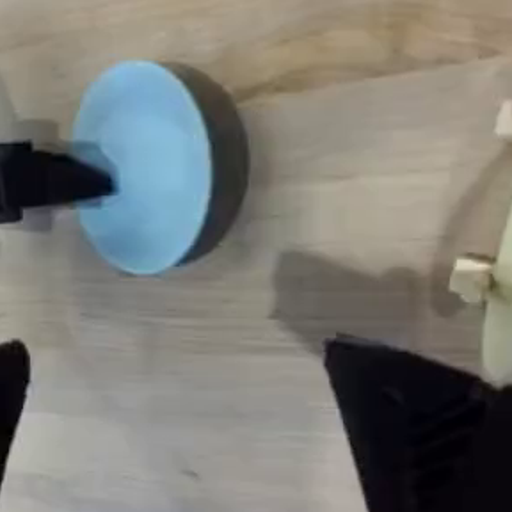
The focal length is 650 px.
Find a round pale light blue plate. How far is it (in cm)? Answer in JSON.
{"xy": [139, 123], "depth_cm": 35.3}
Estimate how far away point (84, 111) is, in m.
0.38
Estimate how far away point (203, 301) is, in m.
0.37
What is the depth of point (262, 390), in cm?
35.9
